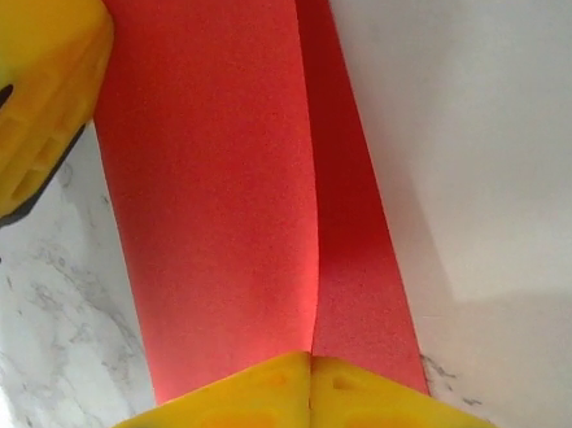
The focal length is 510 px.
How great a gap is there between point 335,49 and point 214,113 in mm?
36

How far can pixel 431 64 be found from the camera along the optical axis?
79 mm

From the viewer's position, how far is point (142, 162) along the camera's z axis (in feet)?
0.464

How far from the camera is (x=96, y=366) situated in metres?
0.218

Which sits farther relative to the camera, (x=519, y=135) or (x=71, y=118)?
(x=71, y=118)

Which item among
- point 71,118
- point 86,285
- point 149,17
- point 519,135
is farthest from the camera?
point 86,285

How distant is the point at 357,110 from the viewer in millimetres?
91

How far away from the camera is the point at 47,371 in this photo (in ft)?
0.876

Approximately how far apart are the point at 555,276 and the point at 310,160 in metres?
0.047

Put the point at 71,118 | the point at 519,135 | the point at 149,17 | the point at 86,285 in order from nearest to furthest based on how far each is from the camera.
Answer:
the point at 519,135 → the point at 149,17 → the point at 71,118 → the point at 86,285

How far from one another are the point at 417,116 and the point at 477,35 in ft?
0.053

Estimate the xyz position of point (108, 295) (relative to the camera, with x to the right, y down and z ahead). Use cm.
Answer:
(-6.4, 2.9, 18.9)

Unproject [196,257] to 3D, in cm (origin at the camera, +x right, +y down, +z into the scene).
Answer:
(-2.3, 1.1, 13.6)

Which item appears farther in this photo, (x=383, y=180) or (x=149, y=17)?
(x=149, y=17)

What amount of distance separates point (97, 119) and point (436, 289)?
0.112 m

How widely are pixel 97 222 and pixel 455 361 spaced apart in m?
0.130

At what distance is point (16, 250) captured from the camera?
247mm

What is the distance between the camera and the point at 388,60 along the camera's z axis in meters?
0.084

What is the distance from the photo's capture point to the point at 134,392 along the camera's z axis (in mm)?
198

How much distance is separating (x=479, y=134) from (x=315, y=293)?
0.049 m

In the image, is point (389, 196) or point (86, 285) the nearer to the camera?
point (389, 196)

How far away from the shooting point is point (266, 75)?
10.1cm

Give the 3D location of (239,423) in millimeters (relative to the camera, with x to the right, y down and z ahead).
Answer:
(-6, 29, 73)
